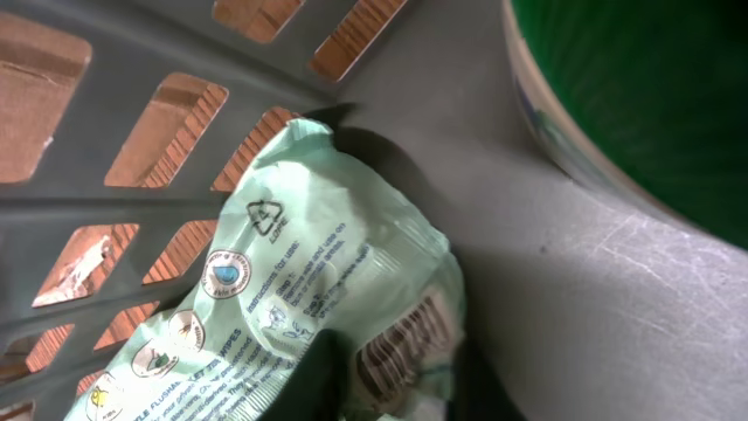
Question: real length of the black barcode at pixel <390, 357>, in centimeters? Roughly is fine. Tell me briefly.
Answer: Lengthwise, the black barcode at pixel <390, 357> comes in at around 2 cm.

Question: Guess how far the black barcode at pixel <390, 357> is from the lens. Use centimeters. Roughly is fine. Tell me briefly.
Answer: The black barcode at pixel <390, 357> has a depth from the camera of 8 cm.

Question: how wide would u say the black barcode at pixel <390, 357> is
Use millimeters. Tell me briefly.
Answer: The real-world width of the black barcode at pixel <390, 357> is close to 10 mm.

